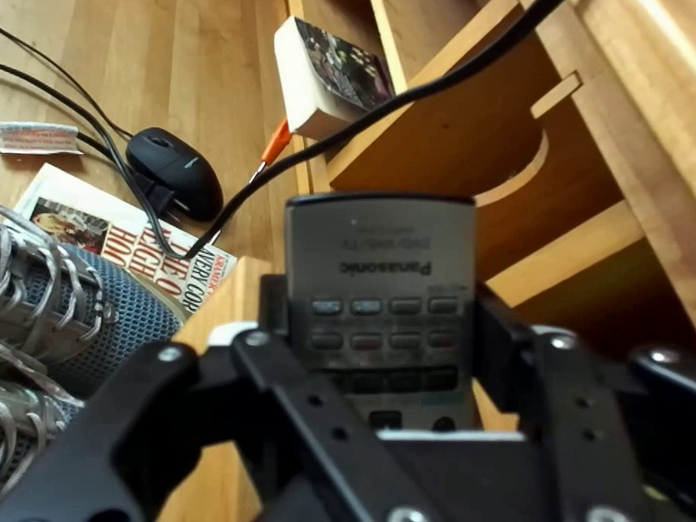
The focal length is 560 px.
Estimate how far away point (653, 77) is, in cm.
14.9
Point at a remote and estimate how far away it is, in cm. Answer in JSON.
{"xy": [380, 255], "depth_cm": 14.4}
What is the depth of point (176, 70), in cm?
63.0
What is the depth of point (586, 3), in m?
0.17
